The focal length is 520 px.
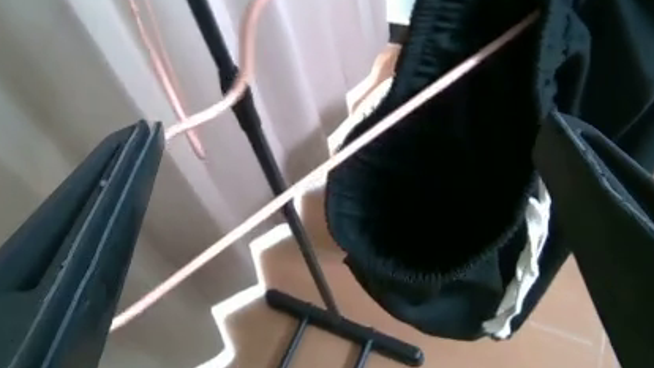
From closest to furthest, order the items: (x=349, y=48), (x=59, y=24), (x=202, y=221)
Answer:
1. (x=59, y=24)
2. (x=202, y=221)
3. (x=349, y=48)

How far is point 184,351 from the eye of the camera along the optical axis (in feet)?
3.923

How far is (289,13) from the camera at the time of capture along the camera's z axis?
1.176 m

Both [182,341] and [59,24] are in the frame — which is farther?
[182,341]

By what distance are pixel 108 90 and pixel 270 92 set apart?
47.5 centimetres

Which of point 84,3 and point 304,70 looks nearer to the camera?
point 84,3

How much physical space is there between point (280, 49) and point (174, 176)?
40.5cm

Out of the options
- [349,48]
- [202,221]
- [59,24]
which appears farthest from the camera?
[349,48]

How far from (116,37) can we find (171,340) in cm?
68.5

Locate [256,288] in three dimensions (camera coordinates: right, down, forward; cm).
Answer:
(-18.8, 27.4, 138.1)

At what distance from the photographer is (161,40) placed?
861 millimetres

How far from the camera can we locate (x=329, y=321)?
1293 mm

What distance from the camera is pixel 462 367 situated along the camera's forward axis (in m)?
1.179

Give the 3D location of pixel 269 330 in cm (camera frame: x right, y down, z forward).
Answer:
(-14.9, 37.2, 133.2)

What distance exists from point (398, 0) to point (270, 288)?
1003mm

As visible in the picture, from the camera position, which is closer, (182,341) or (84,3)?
(84,3)

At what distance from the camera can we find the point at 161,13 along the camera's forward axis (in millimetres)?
841

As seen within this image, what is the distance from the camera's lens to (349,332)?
4.153 feet

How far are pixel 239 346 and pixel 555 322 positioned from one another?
753 millimetres

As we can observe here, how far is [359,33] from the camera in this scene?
5.070ft

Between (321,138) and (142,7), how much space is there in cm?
77.8

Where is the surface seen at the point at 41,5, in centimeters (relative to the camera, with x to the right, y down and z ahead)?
(-37.3, -23.4, 65.1)

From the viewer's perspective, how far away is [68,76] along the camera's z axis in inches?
28.40
